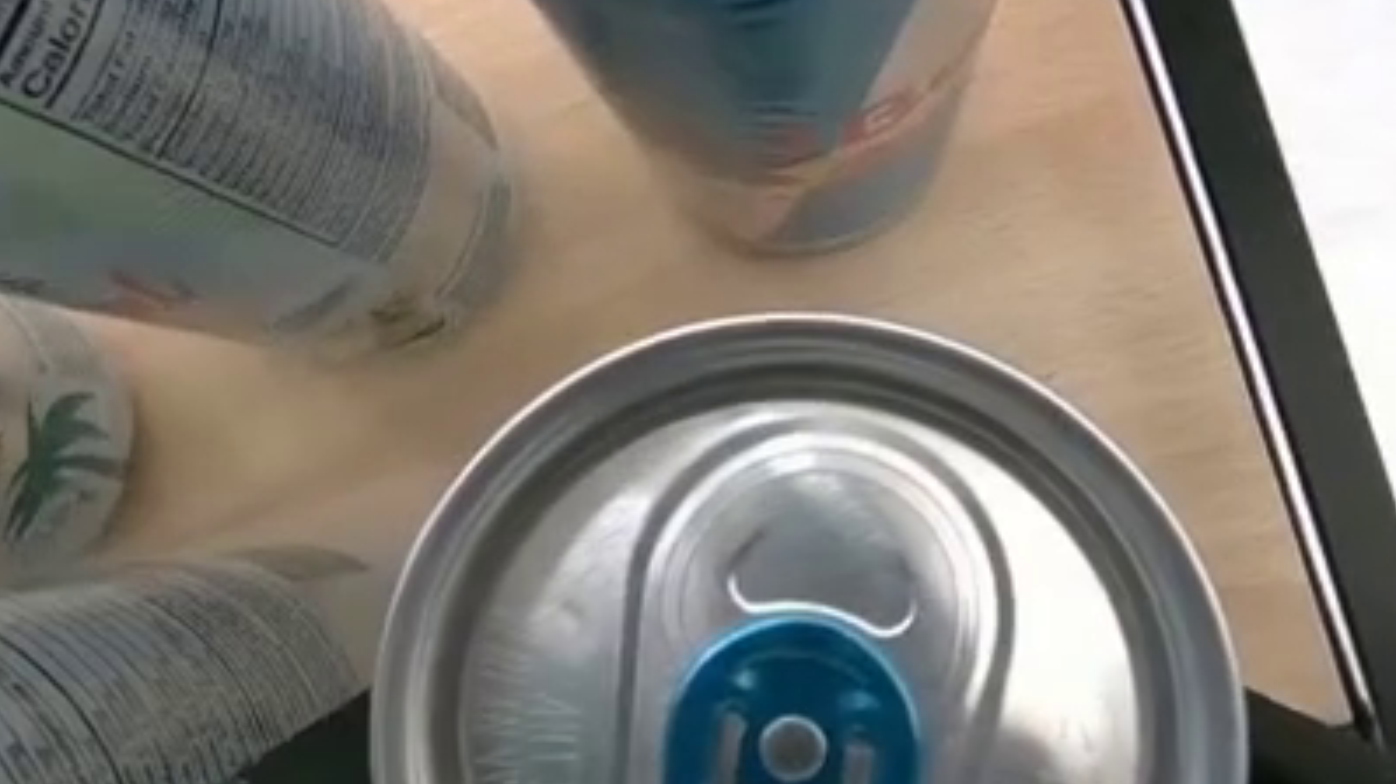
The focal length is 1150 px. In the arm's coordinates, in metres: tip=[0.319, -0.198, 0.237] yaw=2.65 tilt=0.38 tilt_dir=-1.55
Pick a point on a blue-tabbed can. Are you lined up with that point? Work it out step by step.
Blue-tabbed can: pixel (813, 750)
Where the gripper would land: (815, 693)
Offset right in the picture ~ 0.003 m
Offset up in the picture ~ 0.003 m
Picture right, in the arm's axes = (cos(yaw), sin(yaw)) = (cos(2.65), sin(2.65)) = (-0.882, 0.472)
Picture up, in the arm's axes = (-sin(yaw), cos(yaw)) = (-0.472, -0.882)
Move = offset right * picture right + offset up * picture up = 0.003 * (-0.882, 0.472) + 0.003 * (-0.472, -0.882) = (-0.004, -0.001) m
Goal = tip + move = (0.319, -0.198) + (-0.004, -0.001) = (0.315, -0.199) m
Distance to move = sqrt((-0.004)**2 + (-0.001)**2) = 0.004 m
Lined up (within 0.02 m)? 0.004 < 0.02, so yes
